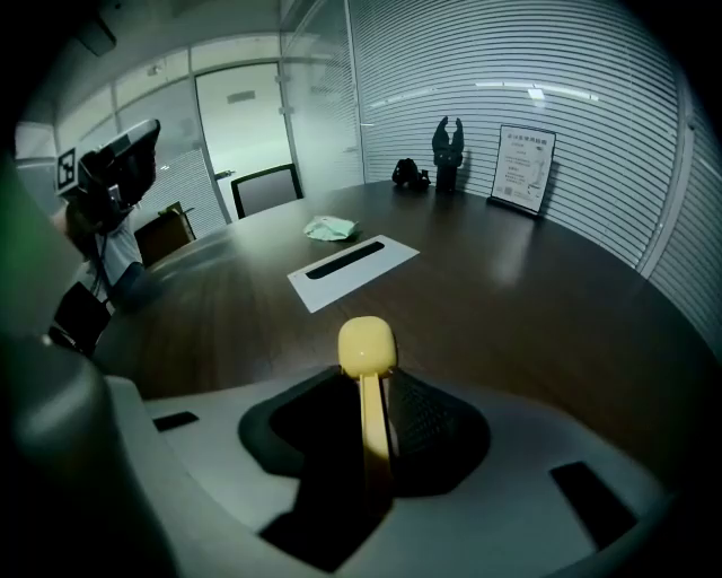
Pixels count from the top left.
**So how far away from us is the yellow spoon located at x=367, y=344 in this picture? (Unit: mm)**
Its depth is about 115mm.

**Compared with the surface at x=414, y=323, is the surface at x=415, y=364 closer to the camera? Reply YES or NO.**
YES

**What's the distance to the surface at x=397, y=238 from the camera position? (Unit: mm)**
It's roughly 262mm from the lens.

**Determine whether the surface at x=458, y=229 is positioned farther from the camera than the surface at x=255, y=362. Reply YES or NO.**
YES

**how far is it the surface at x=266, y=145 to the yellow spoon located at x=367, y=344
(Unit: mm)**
~2321mm

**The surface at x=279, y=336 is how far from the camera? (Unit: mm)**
About 140mm from the camera.

